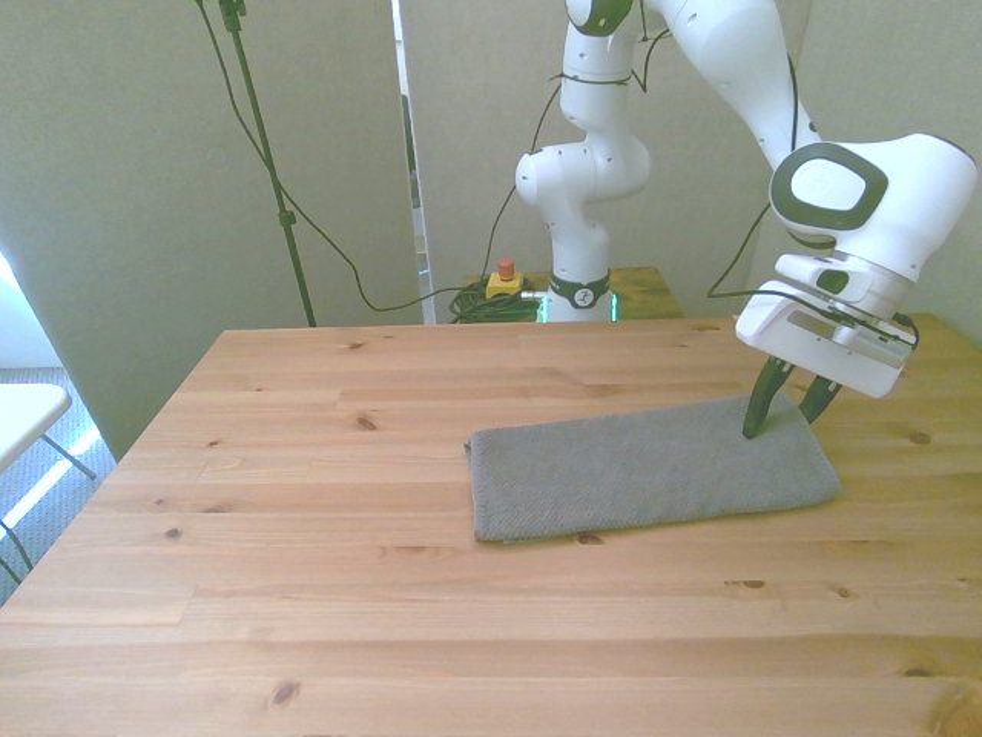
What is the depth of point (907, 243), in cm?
58.9
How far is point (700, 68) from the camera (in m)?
0.710
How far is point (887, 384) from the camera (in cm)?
67.2
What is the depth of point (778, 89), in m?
0.723
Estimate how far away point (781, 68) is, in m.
0.706
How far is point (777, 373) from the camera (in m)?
0.658
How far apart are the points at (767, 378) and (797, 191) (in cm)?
20.0
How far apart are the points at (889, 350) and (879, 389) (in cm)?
4.5
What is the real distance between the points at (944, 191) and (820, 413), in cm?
25.4
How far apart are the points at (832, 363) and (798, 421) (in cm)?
8.0
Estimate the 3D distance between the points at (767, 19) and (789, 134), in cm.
13.7
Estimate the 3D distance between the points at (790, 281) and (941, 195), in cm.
14.8
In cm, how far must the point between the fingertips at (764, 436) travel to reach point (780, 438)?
2.5
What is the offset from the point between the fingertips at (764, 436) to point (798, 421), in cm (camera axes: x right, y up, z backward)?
3.6, 1.9, 0.8
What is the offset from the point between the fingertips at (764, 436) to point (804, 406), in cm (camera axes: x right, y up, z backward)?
4.2, 3.6, 0.8
